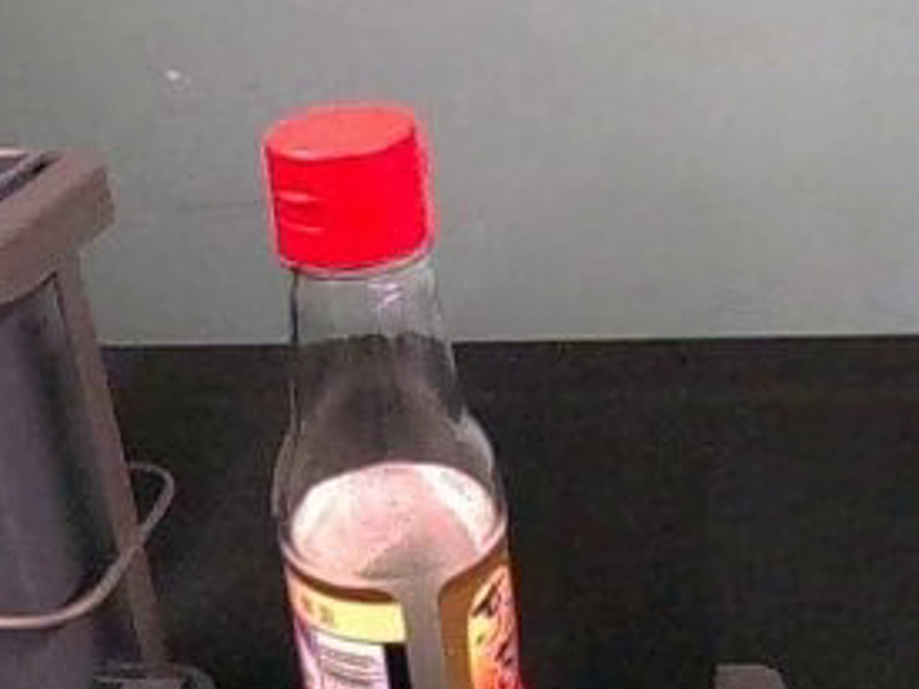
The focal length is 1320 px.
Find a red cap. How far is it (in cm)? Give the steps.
Position in the image: (342, 162)
Edges: (340, 108), (357, 268)
Apparent span = sqrt((357 - 340)^2 + (268 - 108)^2) = 161 px
Real span ≈ 3.1 cm
Depth = focal length * real span / apparent span = 1320 * 3.1 / 161 = 25.4 cm
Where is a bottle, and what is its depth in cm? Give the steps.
Position in the image: (385, 496)
Edges: (275, 516), (496, 480)
Apparent span = sqrt((496 - 275)^2 + (516 - 480)^2) = 224 px
Real span ≈ 4.4 cm
Depth = focal length * real span / apparent span = 1320 * 4.4 / 224 = 25.9 cm
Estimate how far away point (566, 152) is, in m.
0.812
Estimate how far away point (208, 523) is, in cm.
43.6
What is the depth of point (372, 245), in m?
0.241
